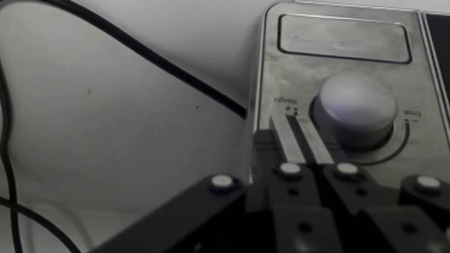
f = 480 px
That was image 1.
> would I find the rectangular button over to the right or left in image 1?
Right.
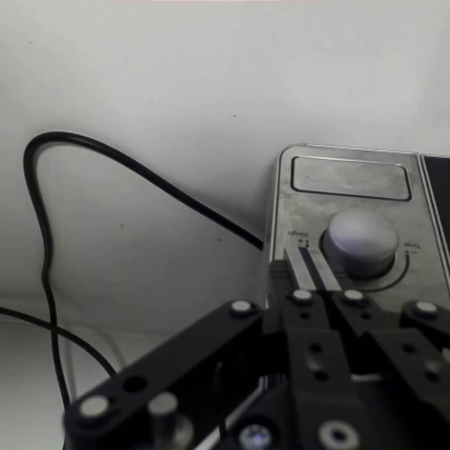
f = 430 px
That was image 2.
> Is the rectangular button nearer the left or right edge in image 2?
Right.
